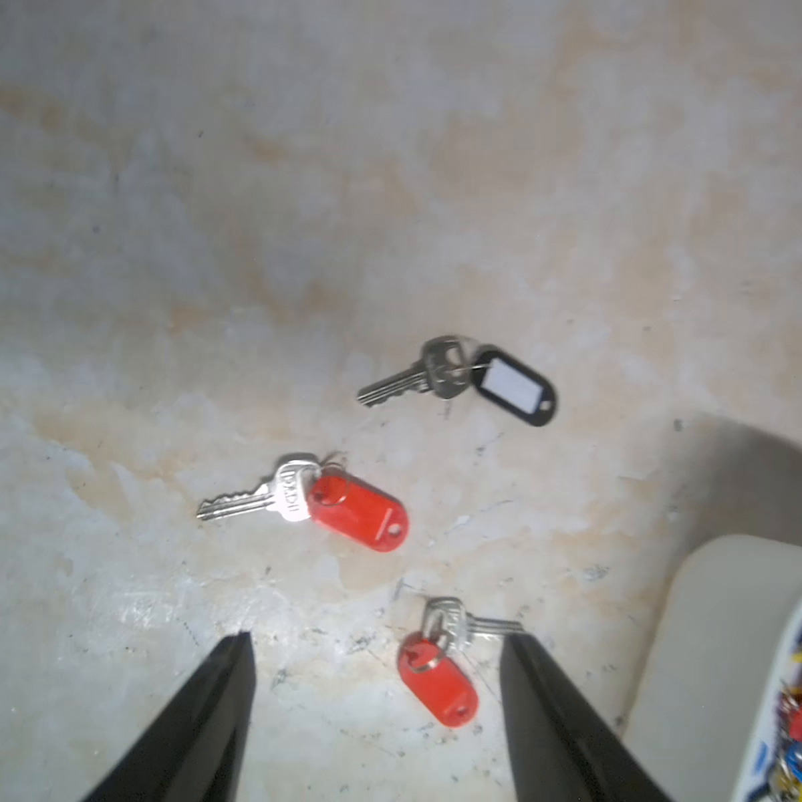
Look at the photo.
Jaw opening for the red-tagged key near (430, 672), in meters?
Probably around 0.022 m.
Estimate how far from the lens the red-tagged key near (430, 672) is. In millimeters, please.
About 206 mm.
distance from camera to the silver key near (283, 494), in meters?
0.191 m, roughly.
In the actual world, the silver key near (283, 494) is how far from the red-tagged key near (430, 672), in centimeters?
My estimate is 10.3 cm.
